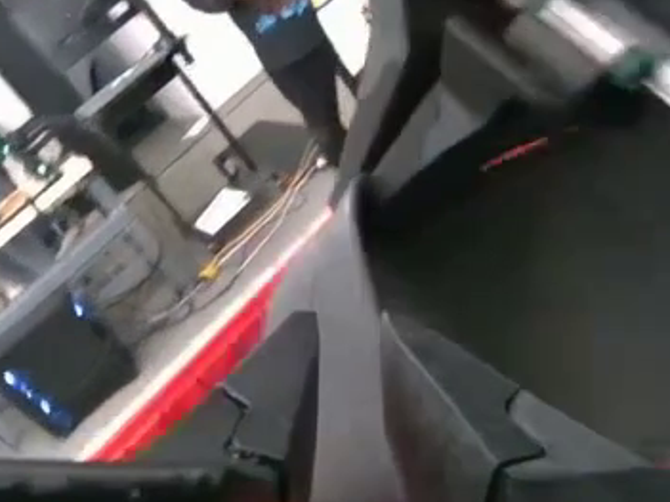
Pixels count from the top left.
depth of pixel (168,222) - 148.0 in
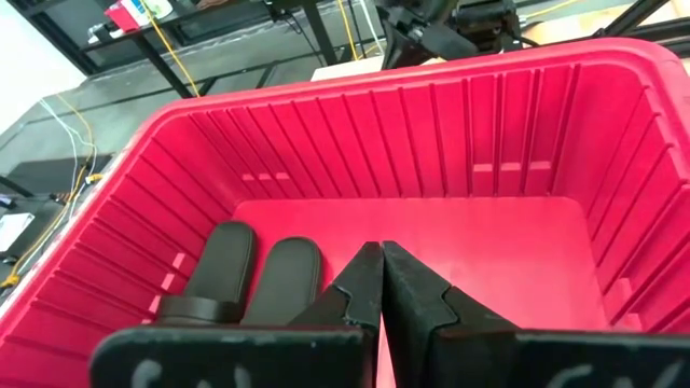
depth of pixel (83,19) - 171.8 in
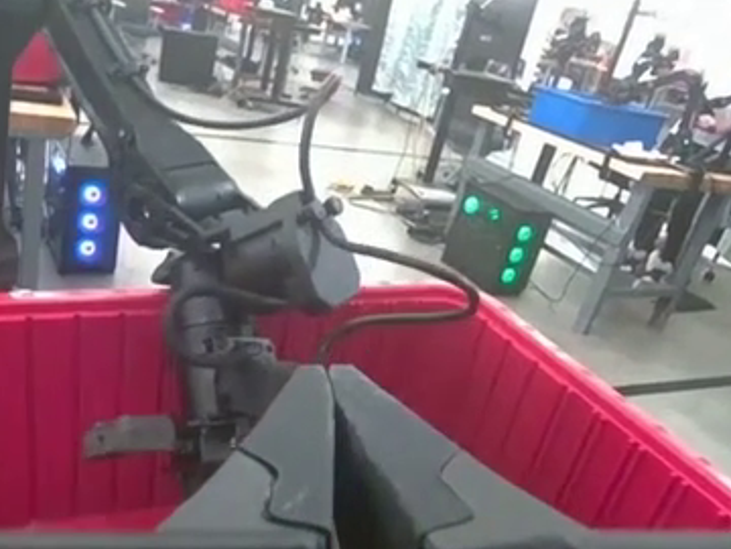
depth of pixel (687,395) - 121.7 in
